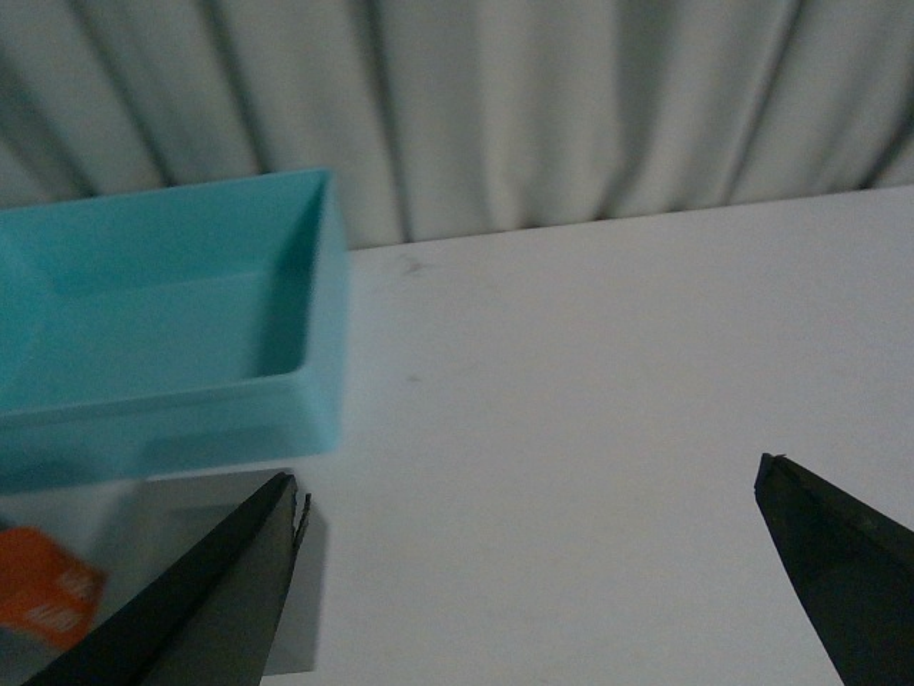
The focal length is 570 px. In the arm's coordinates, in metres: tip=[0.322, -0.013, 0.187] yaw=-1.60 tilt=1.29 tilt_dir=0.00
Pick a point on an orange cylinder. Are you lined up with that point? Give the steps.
Orange cylinder: at (43, 602)
Where the gripper would land if lowered straight down: below the image
Offset right in the image ~ -0.248 m
Offset up in the image ~ 0.055 m
Image right, in the arm's axes = (cos(yaw), sin(yaw)) = (cos(-1.60), sin(-1.60)) = (-0.029, -1.000)
Image up, in the arm's axes = (-sin(yaw), cos(yaw)) = (1.000, -0.029)
Move = offset right * image right + offset up * image up = -0.248 * (-0.029, -1.000) + 0.055 * (1.000, -0.029) = (0.062, 0.246) m
New position = tip + move = (0.322, -0.013) + (0.062, 0.246) = (0.384, 0.233) m
Distance to move = sqrt(0.062**2 + 0.246**2) = 0.254 m
Lined up (within 0.02 m)? 0.254 >= 0.02, so no
